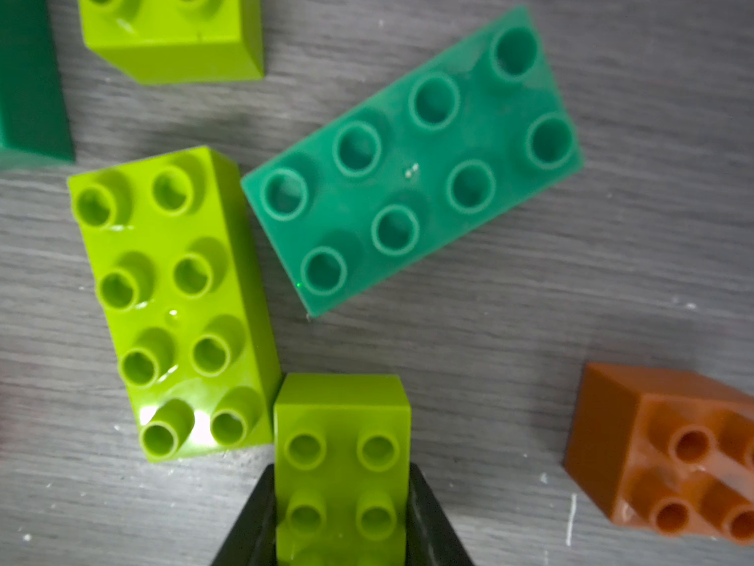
Prompt: what's the in-plane offset to the lime lego brick at column 341, row 422 from the tool tip's line
Answer in inches. Roughly is fine. Just the number. Use signs: + is right and up.
Response: (+0, +1)

Prompt: The dark green brick at column 412, row 163 is the target. How far do I shift sideways and vertically to align (inches)? Roughly is fine. Just the number. Use signs: + is right and up.
Response: (+1, +3)

